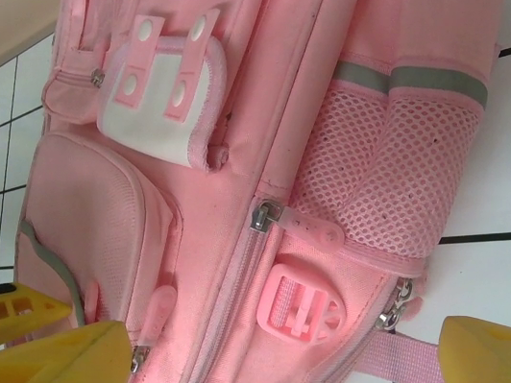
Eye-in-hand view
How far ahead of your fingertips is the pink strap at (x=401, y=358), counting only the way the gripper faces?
8.3cm
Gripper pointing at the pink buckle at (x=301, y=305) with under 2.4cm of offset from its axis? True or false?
false
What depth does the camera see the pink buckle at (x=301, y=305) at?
17.8cm
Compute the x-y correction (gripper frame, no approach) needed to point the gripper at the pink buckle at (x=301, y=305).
right: 1.0cm, then down: 5.2cm
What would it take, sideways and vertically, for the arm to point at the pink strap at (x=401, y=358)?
right: 6.9cm, then down: 10.4cm
